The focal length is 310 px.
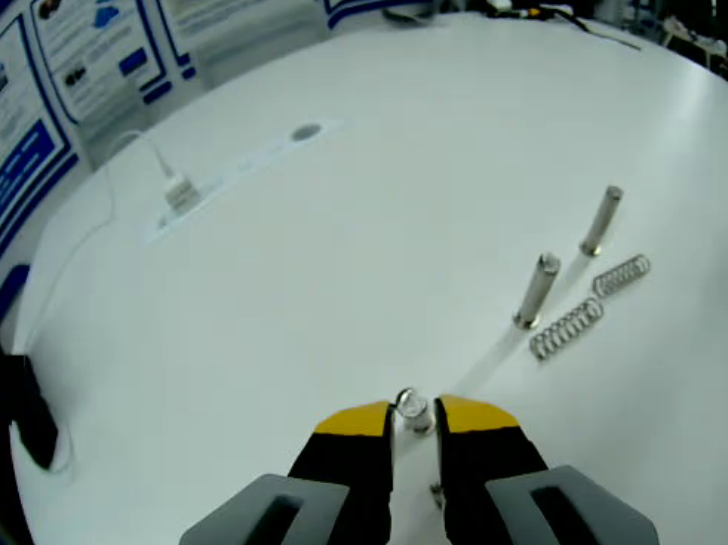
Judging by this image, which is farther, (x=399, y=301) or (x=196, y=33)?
(x=196, y=33)

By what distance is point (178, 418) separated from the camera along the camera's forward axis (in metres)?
0.179

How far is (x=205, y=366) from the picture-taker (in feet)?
0.655

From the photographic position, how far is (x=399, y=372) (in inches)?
6.76

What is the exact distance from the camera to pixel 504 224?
217mm

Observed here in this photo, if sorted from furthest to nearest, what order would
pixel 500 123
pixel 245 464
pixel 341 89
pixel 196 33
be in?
pixel 196 33, pixel 341 89, pixel 500 123, pixel 245 464

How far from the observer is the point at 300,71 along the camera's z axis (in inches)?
22.78

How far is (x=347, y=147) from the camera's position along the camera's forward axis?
32.3 cm

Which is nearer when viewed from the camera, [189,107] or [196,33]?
[189,107]

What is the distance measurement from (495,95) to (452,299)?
325mm

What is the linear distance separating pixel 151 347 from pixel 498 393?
0.862ft

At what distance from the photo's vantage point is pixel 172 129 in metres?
0.565

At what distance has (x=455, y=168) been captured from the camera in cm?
26.7

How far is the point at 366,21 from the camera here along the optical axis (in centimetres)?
172.0

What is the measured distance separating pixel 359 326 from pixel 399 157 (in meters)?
0.180

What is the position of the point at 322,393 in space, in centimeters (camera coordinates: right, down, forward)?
(-2.6, 7.0, 17.4)

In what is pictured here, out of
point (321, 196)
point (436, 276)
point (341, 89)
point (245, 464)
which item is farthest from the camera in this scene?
point (341, 89)

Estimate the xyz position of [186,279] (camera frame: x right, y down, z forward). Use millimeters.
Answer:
(-164, 8, 257)

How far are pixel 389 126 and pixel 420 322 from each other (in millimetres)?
247

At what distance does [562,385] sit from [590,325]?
0.150 feet

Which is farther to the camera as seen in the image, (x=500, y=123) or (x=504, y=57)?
(x=504, y=57)

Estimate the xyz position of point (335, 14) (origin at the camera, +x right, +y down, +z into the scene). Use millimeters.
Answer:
(-261, -1718, 1587)

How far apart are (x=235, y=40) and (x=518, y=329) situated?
0.961 metres
